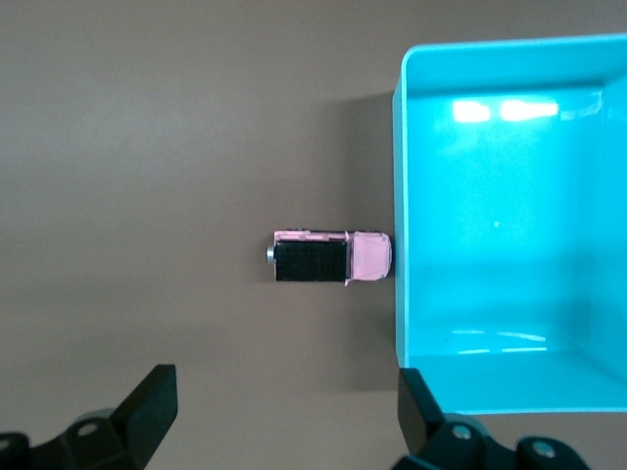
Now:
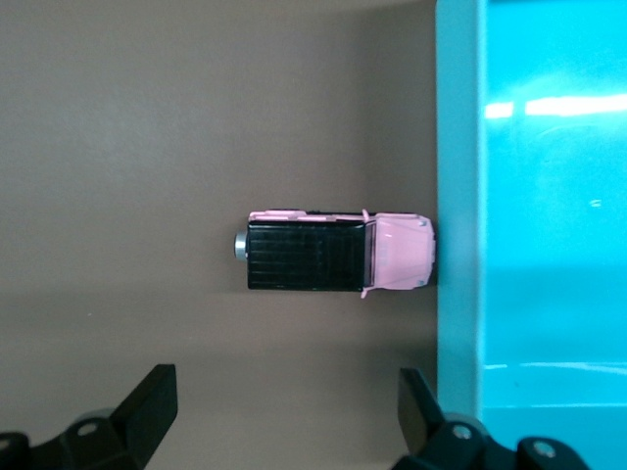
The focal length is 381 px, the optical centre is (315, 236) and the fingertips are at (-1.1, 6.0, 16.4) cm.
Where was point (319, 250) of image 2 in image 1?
[318, 257]
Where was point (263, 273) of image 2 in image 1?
[285, 272]
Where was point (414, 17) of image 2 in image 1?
[378, 105]
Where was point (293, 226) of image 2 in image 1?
[303, 243]
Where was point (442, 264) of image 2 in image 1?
[397, 263]
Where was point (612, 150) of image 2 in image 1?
[506, 190]
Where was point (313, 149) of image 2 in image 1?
[314, 190]
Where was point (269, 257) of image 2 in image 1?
[289, 261]
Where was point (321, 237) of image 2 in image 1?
[320, 250]
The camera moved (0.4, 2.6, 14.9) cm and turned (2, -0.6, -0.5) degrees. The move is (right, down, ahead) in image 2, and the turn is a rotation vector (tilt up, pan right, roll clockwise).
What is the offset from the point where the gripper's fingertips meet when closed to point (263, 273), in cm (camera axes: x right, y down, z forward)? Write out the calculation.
In image 1: (285, 272)
Lens distortion: small, but the point shifts too little to triangulate reliably
Estimated depth ≈ 22.9 cm
Right of the camera = (x - centre x) × depth / focal length = (263 - 315) × 22.9 / 381 = -3.1 cm
Down from the camera = (y - centre y) × depth / focal length = (273 - 236) × 22.9 / 381 = 2.2 cm
From the fingertips = (right, down, depth) - fingertips = (-3.1, 2.2, 22.9) - (-1.1, 6.0, 16.4) = (-2.0, -3.8, 6.5) cm
Between the fingers? no
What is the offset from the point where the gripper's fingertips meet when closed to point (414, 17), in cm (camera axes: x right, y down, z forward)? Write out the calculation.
In image 1: (378, 105)
Lens distortion: small
With the camera's turn undone = (378, 105) rotated by (-2, 0.6, 0.5) degrees = (382, 120)
Parallax in y = 120 - 17 = 103 px
Pixels from centre = 120 - 236 = -116 px
Depth = (focal length × move down - pixels from centre × move ahead) / parallax = (381 × 2.6 - (-116) × 14.9) / 103 = (990.6 - (-1728.4)) / 103 = 2719 / 103 = 26.4 cm
Right of the camera ≈ 7.0 cm
Down from the camera ≈ -15.4 cm
From the fingertips = (right, down, depth) - fingertips = (7.0, -15.4, 26.4) - (-1.1, 6.0, 16.4) = (8.1, -21.4, 10.0) cm
Between the fingers? no
